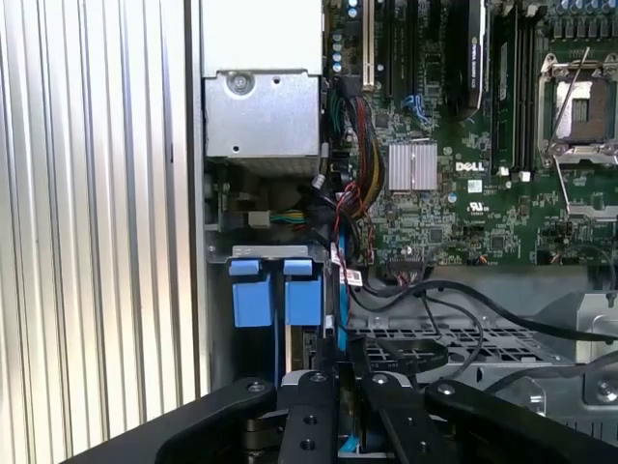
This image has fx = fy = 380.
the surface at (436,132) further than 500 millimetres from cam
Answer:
No.
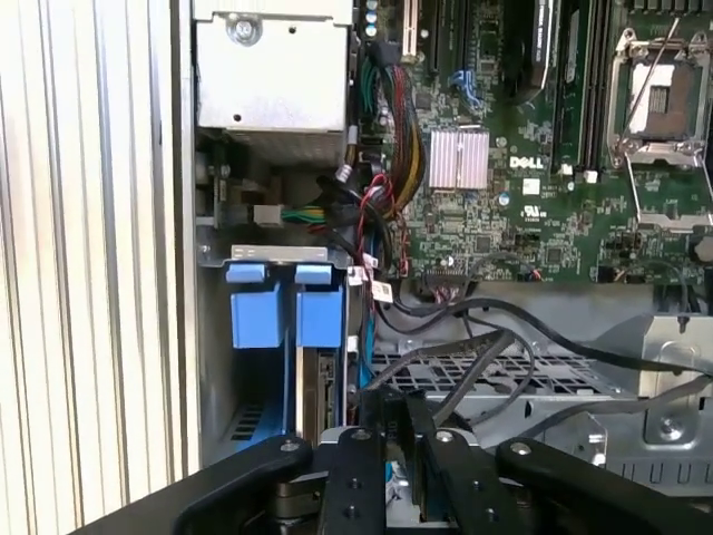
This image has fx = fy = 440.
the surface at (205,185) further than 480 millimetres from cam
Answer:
No.
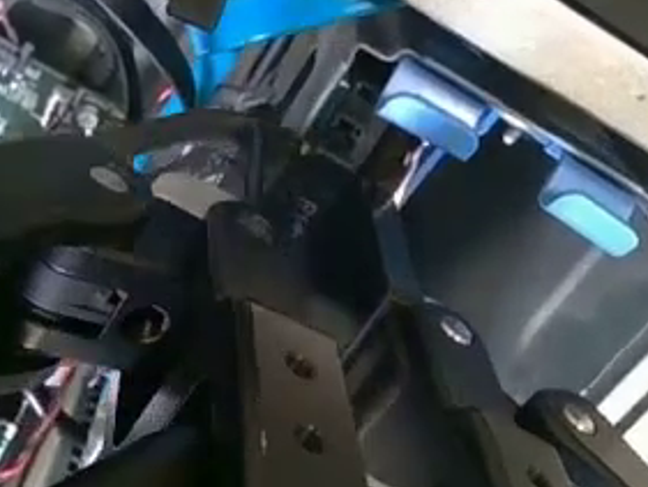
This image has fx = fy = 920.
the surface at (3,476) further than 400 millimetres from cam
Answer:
No.
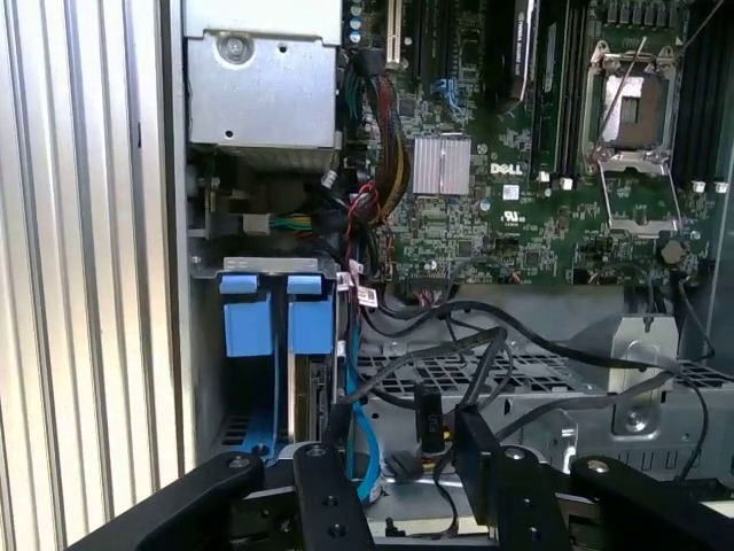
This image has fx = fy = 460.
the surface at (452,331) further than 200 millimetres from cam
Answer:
Yes.
